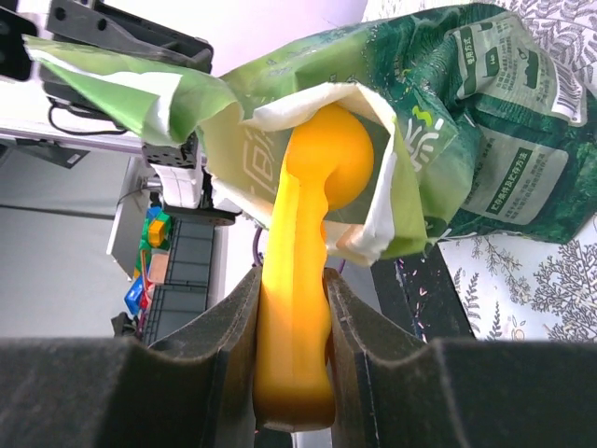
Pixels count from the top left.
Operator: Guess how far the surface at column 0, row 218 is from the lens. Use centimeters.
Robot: 294.0 centimeters
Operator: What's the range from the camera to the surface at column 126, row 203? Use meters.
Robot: 0.865 meters
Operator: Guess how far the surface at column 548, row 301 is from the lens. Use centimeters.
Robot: 22.0 centimeters
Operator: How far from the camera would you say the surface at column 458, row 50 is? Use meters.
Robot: 0.190 meters
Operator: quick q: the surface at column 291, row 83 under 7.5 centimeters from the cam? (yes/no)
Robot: no
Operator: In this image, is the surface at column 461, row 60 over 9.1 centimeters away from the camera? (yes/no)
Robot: yes
